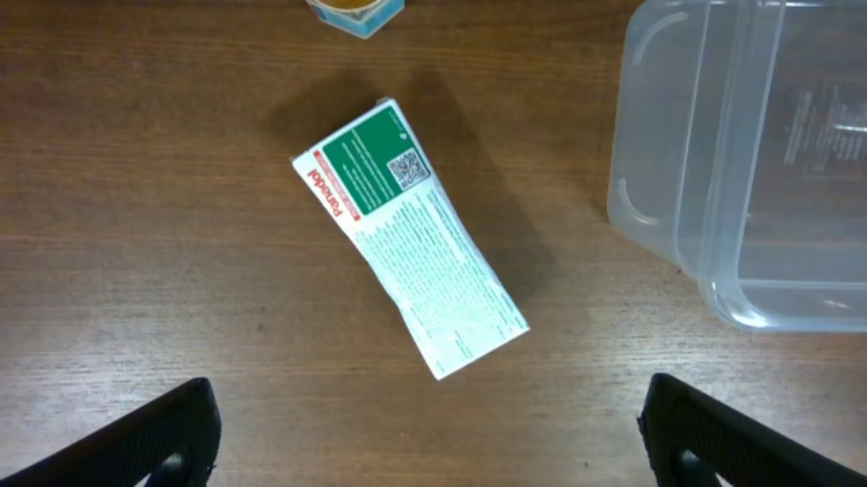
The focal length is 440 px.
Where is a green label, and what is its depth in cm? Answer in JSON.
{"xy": [374, 157], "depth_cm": 18.5}
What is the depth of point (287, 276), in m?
0.223
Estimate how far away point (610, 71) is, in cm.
21.1
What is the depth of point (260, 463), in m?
0.246
